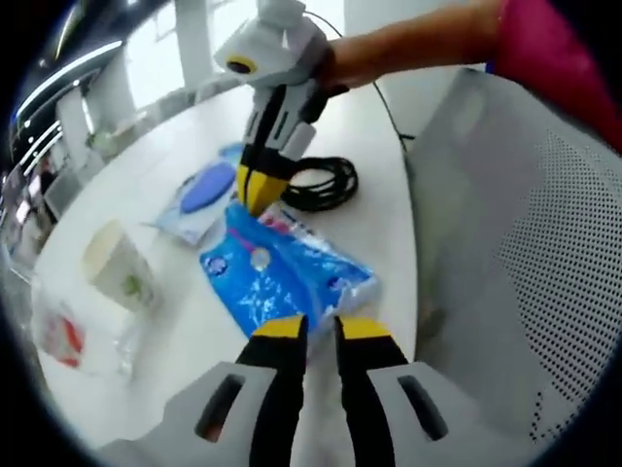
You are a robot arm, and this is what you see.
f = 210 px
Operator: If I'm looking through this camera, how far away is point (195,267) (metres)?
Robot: Point (195,267) sits 0.18 metres from the camera.
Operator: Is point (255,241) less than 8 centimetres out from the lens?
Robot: nope
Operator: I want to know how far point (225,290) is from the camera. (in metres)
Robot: From the viewpoint of this photo, point (225,290) is 0.15 metres away.
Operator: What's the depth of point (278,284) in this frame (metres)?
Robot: Point (278,284) appears at a camera distance of 0.14 metres.
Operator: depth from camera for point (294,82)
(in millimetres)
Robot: Point (294,82) is at a depth of 133 millimetres.
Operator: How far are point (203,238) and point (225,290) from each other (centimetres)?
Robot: The Euclidean distance from point (203,238) to point (225,290) measures 8 centimetres.
